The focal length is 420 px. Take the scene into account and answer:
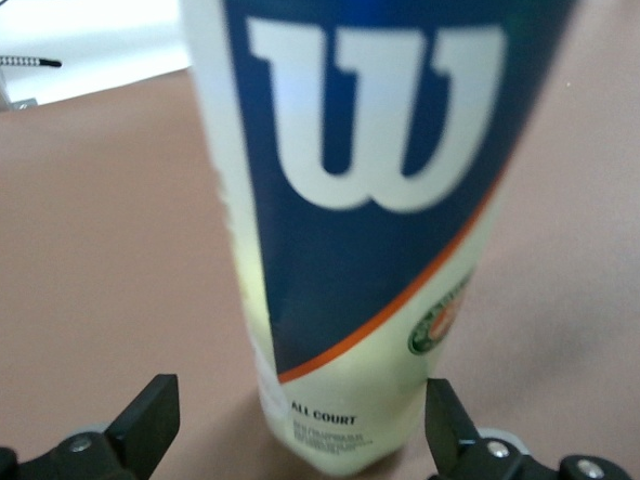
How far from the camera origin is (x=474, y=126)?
0.250ft

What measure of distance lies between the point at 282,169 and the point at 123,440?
0.289 feet

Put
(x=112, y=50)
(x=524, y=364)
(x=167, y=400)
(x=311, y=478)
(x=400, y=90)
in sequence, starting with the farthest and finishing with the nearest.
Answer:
(x=112, y=50)
(x=524, y=364)
(x=311, y=478)
(x=167, y=400)
(x=400, y=90)

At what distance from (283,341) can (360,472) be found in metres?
0.106

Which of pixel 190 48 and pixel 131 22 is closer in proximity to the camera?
pixel 190 48

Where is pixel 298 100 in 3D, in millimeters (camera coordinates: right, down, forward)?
(-4, -24, 73)

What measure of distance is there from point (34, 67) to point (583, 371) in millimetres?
615

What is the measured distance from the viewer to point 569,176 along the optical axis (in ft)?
1.141

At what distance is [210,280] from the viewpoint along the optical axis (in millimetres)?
267

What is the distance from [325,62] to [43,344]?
243 millimetres

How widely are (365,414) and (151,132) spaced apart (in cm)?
34.3

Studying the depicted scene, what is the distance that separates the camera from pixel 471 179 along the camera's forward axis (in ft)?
0.278

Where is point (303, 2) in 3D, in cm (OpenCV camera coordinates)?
(-0.2, -3.6, 6.3)

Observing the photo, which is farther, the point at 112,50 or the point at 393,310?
the point at 112,50

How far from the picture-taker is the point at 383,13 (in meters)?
0.062

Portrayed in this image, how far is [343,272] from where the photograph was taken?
0.095m

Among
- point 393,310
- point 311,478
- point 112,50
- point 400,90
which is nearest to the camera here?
point 400,90

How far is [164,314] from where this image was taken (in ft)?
0.815

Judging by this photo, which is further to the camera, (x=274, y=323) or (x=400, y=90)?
(x=274, y=323)

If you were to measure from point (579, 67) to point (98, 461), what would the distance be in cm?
61.1

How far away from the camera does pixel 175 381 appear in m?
0.149

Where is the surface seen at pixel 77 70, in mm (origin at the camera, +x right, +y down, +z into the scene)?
(-281, -196, 491)

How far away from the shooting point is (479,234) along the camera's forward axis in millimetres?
105
